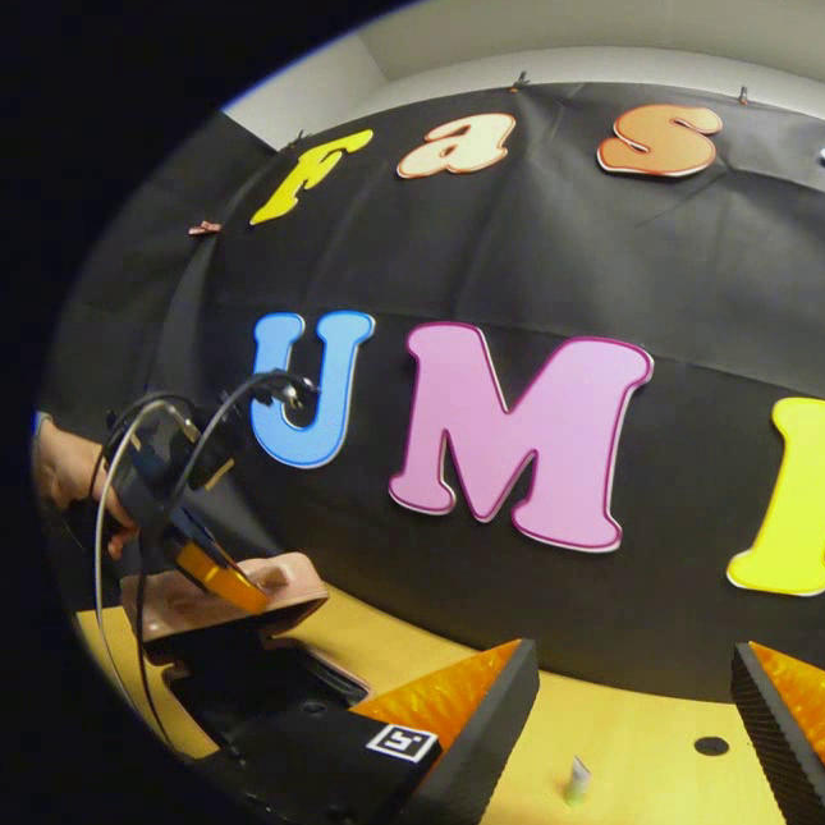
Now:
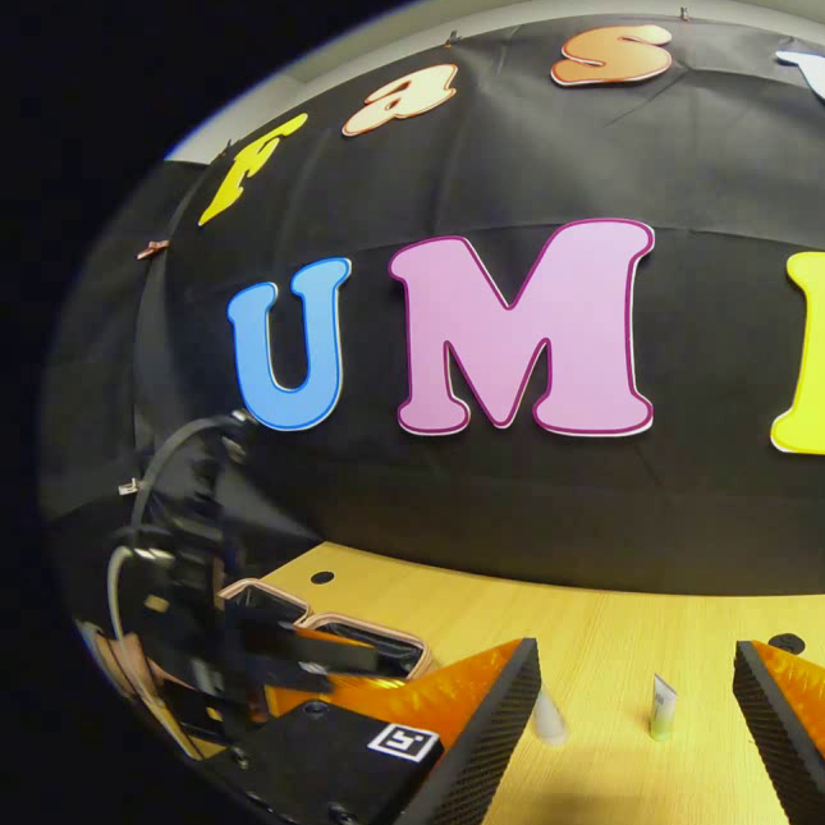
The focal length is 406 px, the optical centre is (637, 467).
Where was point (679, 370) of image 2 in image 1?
[653, 499]
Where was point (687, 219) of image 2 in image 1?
[688, 350]
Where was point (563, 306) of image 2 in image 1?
[556, 422]
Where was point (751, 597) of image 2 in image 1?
[690, 702]
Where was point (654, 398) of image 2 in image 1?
[624, 523]
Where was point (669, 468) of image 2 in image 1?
[628, 586]
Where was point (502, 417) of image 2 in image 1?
[483, 511]
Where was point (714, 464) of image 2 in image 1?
[668, 586]
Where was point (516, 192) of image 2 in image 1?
[535, 290]
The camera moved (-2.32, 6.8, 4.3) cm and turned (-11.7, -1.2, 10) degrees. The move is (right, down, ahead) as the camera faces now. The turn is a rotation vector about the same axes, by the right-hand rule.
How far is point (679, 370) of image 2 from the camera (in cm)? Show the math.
Same point in image 1: (653, 499)
Lens distortion: too large to triangulate
Depth ≈ 47.9 cm
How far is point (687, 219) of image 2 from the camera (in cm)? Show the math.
Same point in image 1: (688, 350)
Lens distortion: too large to triangulate
Depth ≈ 40.3 cm
